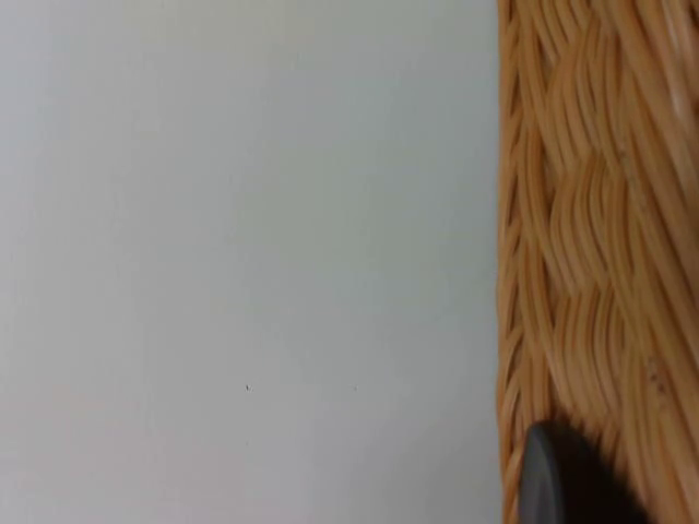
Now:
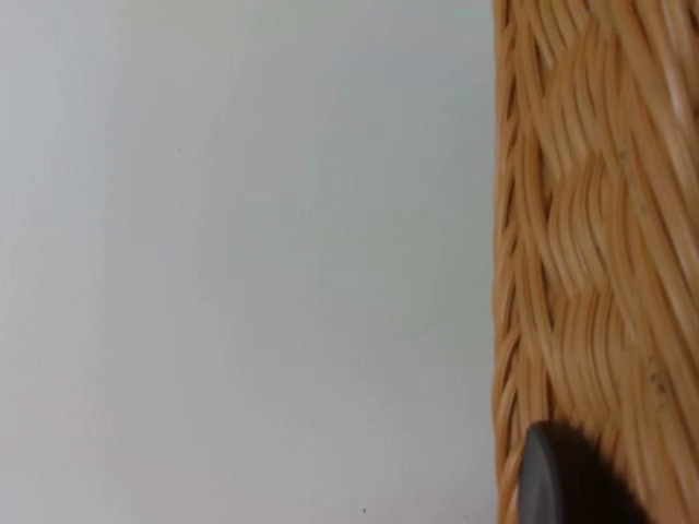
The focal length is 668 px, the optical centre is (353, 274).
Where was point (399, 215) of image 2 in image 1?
[272, 62]
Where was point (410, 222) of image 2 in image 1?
[285, 70]
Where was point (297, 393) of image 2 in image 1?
[164, 263]
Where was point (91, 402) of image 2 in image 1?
out of view
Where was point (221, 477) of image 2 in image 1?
[80, 357]
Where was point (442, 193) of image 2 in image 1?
[322, 37]
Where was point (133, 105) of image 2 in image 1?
out of view
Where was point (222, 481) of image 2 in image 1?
[82, 361]
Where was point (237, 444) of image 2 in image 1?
[97, 321]
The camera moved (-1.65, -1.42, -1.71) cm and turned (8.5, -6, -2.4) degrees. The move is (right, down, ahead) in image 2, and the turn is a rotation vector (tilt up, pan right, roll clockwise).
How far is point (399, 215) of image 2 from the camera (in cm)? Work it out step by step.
Same point in image 1: (272, 62)
Lens distortion: small
Corrected for the turn = (272, 62) rotated by (-8.5, 6, 2.4) degrees = (351, 166)
Shift in y = 166 - 215 = -49 px
Pixels from centre = 166 - 274 = -108 px
Depth = (focal length × move down - pixels from centre × move ahead) / shift = (668 × (-1.42) - (-108) × (-1.71)) / (-49) = (-948.56 - 184.68) / (-49) = -1133.24 / (-49) = 23.1 cm
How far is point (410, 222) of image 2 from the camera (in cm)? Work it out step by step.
Same point in image 1: (285, 70)
Lens distortion: small
Corrected for the turn = (285, 70) rotated by (-8.5, 6, 2.4) degrees = (363, 174)
Shift in y = 174 - 222 = -48 px
Pixels from centre = 174 - 274 = -100 px
Depth = (focal length × move down - pixels from centre × move ahead) / shift = (668 × (-1.42) - (-100) × (-1.71)) / (-48) = (-948.56 - 171) / (-48) = -1119.56 / (-48) = 23.3 cm
